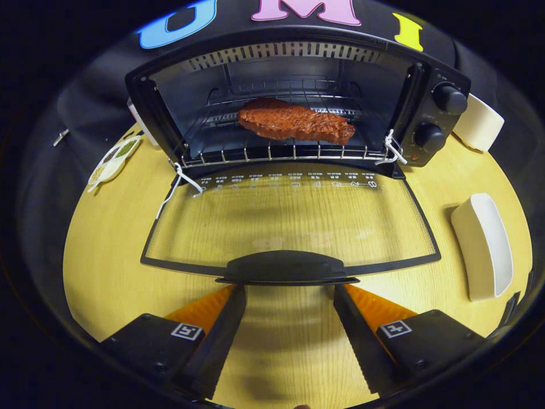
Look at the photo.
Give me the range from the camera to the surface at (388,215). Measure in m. Looks like 0.172m.
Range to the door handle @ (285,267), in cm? It's roughly 11.7cm from the lens.
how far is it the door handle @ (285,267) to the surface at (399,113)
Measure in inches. Around 7.5in, point to point.
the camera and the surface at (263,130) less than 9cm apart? nope
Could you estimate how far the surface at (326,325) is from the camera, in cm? It's roughly 12.4cm from the lens.
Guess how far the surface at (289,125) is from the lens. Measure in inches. It's 5.7in away.
